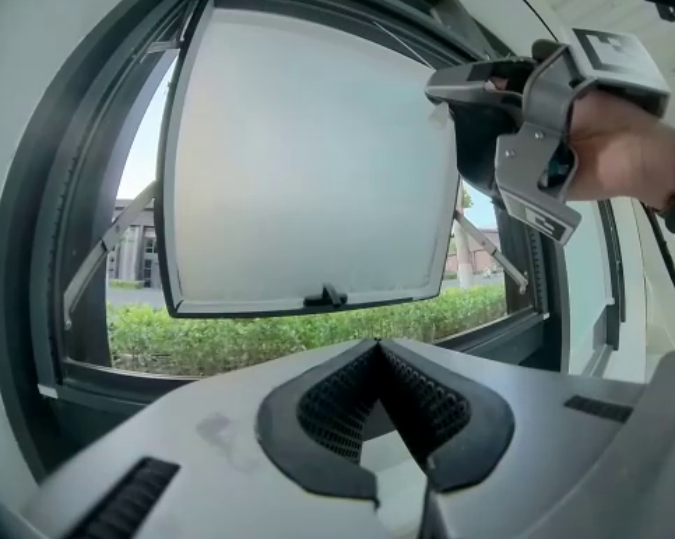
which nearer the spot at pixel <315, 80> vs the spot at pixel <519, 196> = The spot at pixel <519, 196>.
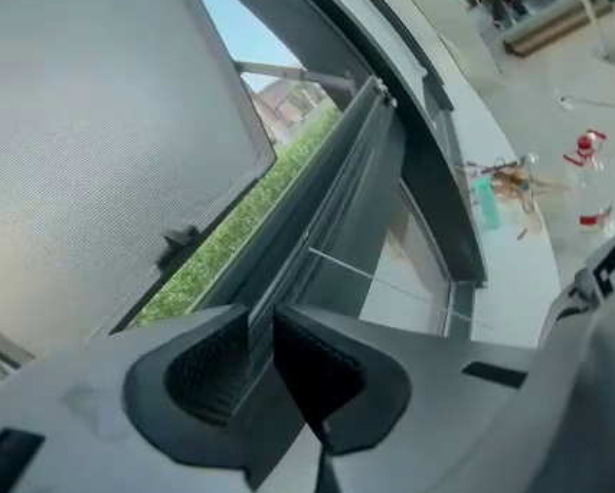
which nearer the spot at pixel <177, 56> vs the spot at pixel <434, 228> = The spot at pixel <177, 56>.
